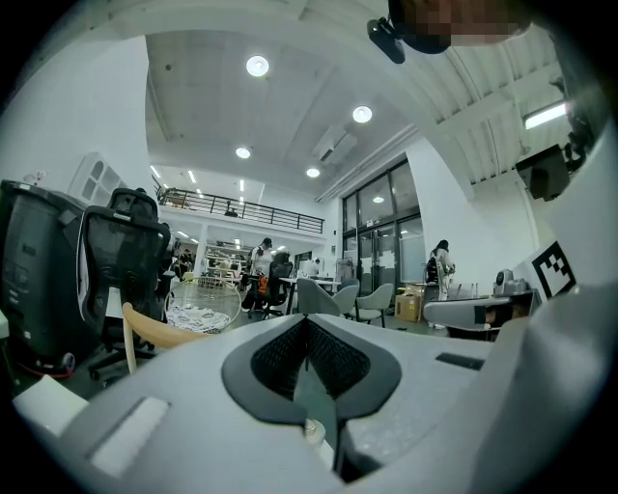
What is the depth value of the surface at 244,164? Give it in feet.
About 18.1 ft.
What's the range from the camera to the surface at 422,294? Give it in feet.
About 7.8 ft.
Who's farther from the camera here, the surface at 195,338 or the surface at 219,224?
The surface at 219,224.
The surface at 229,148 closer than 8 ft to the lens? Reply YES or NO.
NO.
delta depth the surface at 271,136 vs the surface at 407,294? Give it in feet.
About 6.1 ft.
